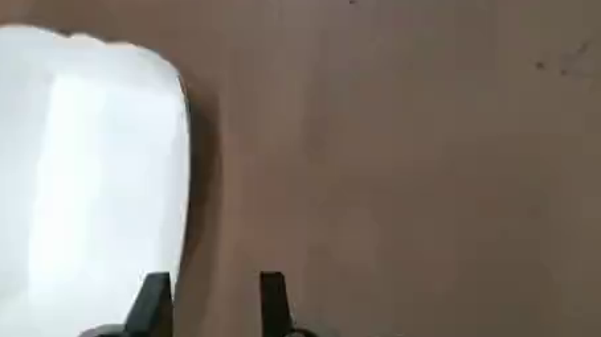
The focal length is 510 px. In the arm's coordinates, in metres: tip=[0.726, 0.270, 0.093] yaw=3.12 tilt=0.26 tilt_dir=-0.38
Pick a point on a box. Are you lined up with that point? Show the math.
Box: at (65, 193)
Where the gripper would land: (271, 227)
Gap right in the picture ≈ -0.101 m
Gap up in the picture ≈ 0.013 m
Picture right, in the arm's axes = (cos(yaw), sin(yaw)) = (cos(3.12), sin(3.12)) = (-1.000, 0.022)
Picture up, in the arm's axes = (-sin(yaw), cos(yaw)) = (-0.022, -1.000)
Move = gap right * picture right + gap up * picture up = -0.101 * (-1.000, 0.022) + 0.013 * (-0.022, -1.000) = (0.101, -0.015) m
New position = tip + move = (0.726, 0.270) + (0.101, -0.015) = (0.827, 0.255) m
Length of the move = sqrt(0.101^2 + (-0.015)^2) = 0.102 m
Lined up (within 0.02 m)? 0.102 >= 0.02, so no
